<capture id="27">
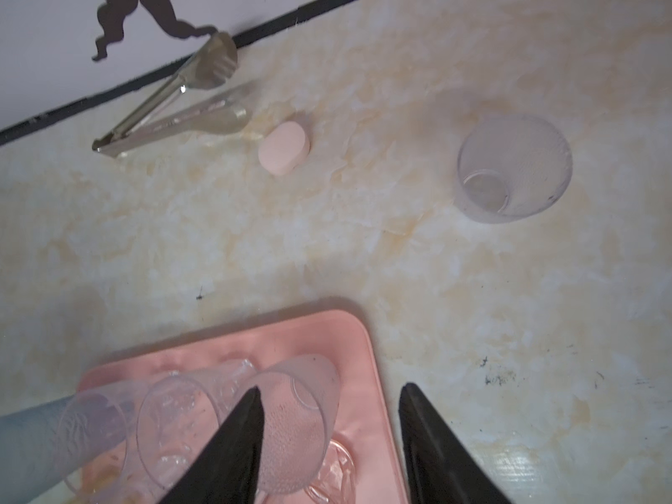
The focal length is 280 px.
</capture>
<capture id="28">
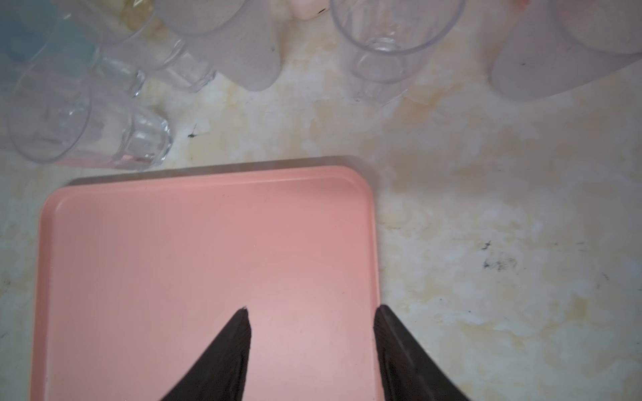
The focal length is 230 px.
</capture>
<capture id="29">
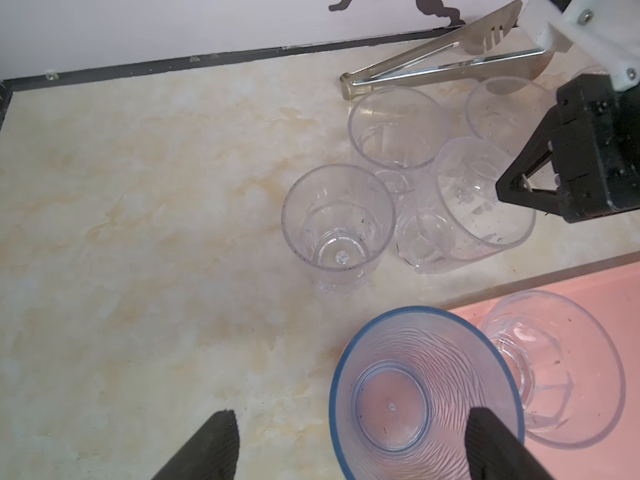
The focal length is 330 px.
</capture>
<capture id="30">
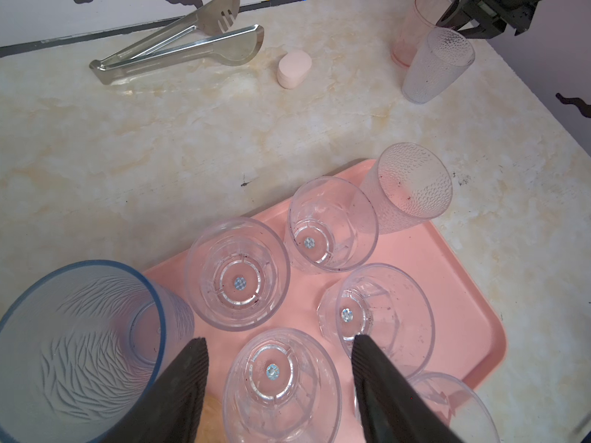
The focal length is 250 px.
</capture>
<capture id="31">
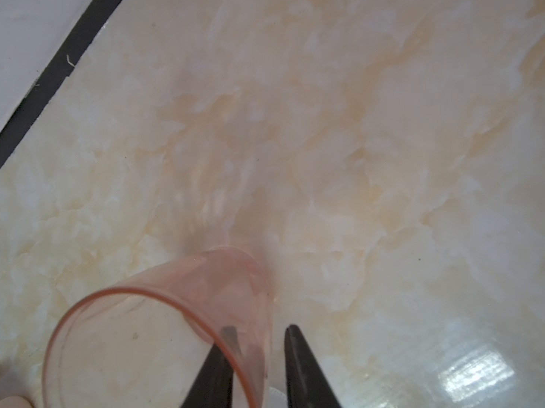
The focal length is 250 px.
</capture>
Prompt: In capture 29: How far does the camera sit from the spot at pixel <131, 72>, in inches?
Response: Approx. 18 inches

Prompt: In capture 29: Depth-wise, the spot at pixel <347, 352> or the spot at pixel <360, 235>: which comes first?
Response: The spot at pixel <347, 352>

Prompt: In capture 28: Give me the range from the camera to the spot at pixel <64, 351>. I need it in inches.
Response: Approx. 10 inches

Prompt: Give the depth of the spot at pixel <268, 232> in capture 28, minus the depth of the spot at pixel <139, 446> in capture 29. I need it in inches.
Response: -2 inches

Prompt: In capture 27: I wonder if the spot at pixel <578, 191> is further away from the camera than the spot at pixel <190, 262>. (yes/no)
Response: No

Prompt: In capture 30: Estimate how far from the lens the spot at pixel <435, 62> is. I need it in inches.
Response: Approx. 14 inches

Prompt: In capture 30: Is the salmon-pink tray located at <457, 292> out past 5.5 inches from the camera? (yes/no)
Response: Yes

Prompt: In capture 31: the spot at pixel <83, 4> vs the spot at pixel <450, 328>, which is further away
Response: The spot at pixel <83, 4>

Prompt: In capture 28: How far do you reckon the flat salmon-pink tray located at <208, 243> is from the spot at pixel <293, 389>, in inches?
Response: Approx. 6 inches

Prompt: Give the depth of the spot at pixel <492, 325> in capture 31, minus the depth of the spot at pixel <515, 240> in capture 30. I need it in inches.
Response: -10 inches

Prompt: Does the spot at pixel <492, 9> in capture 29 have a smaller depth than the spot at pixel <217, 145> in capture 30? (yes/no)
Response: No

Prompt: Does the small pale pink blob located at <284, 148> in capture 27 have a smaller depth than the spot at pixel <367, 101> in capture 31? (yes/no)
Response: No

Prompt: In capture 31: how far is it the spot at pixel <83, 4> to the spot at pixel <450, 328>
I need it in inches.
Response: Approx. 12 inches

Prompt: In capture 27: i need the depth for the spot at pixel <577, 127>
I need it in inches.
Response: Approx. 10 inches

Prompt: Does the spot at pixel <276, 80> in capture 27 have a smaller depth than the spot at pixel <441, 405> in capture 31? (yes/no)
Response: No

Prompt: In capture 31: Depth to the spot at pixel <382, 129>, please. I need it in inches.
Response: Approx. 5 inches

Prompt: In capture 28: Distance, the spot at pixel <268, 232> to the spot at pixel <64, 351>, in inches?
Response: Approx. 11 inches

